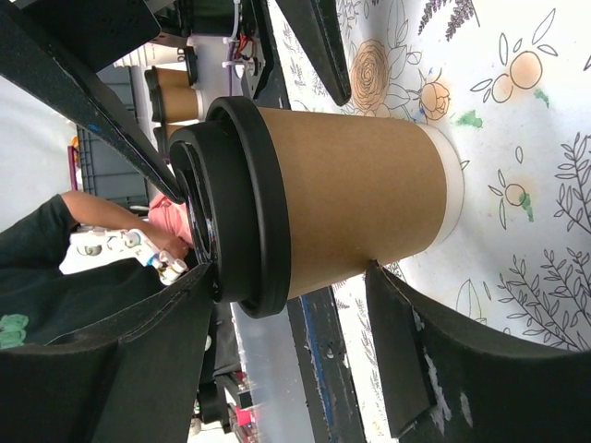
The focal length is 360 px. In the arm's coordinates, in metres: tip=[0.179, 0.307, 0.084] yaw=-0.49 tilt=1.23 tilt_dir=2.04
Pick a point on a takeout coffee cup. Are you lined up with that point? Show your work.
Takeout coffee cup: at (323, 194)
Going straight down, the gripper lands at: (433, 246)
Offset right in the image ≈ 0.022 m, ignoring height (the point only appears left of the landing spot because of the viewpoint)
Offset up in the image ≈ 0.037 m
Image right, in the arm's axes = (cos(yaw), sin(yaw)) = (cos(-0.49), sin(-0.49)) = (0.882, -0.471)
Image up, in the arm's axes = (-sin(yaw), cos(yaw)) = (0.471, 0.882)
Move = offset right × image right + offset up × image up = 0.022 × (0.882, -0.471) + 0.037 × (0.471, 0.882) = (0.037, 0.022) m
Target = tip + move = (0.179, 0.307) + (0.037, 0.022) = (0.216, 0.329) m
Length of the move = √(0.037² + 0.022²) = 0.043 m
Lined up (within 0.02 m)? 0.043 ≥ 0.02, so no
